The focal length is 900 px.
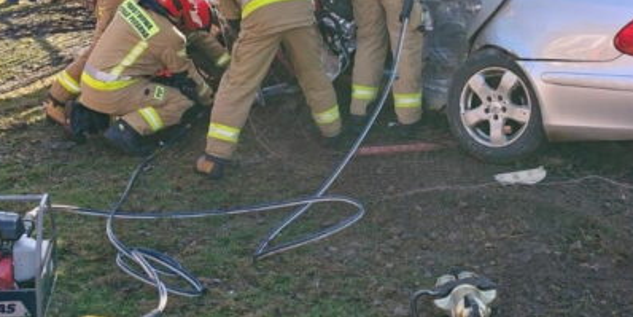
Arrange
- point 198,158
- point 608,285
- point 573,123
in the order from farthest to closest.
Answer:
1. point 198,158
2. point 573,123
3. point 608,285

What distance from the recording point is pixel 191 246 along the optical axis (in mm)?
4418

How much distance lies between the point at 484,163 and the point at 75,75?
2955 mm

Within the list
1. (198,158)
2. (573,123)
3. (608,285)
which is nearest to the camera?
(608,285)

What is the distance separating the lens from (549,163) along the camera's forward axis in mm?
5128

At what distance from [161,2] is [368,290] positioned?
8.36 ft

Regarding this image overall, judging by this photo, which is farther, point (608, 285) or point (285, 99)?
point (285, 99)

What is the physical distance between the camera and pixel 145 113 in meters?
5.65

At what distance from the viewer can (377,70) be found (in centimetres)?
573

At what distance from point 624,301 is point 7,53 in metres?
7.47

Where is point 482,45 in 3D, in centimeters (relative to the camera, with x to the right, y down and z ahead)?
(97, -66, 520)

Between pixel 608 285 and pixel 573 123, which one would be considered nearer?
pixel 608 285

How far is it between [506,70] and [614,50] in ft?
2.17

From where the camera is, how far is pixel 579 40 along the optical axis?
4695 mm

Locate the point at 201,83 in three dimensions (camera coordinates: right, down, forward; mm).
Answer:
(-752, -491, 5934)

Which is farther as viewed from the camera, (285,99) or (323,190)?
(285,99)

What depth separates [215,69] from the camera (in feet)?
21.2

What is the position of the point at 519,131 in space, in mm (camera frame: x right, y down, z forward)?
(1148, -152, 5047)

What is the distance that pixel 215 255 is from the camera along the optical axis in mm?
4287

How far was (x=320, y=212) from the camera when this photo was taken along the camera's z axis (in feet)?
15.5

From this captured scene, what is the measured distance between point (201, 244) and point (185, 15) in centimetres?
177

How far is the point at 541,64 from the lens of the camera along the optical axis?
4833mm

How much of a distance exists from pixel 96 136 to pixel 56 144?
0.86 ft
